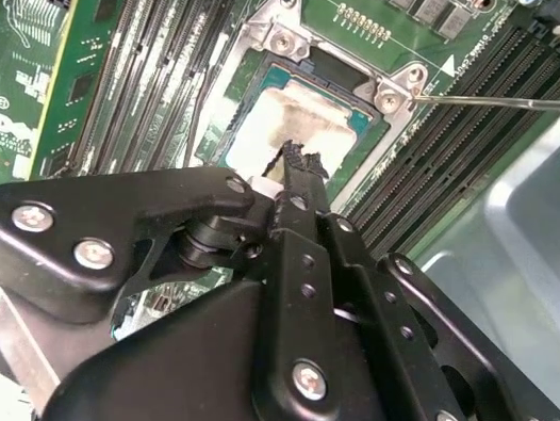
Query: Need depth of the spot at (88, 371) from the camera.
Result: 5.5 centimeters
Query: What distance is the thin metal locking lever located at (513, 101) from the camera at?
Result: 11.9 centimeters
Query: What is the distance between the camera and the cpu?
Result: 16.1 centimeters
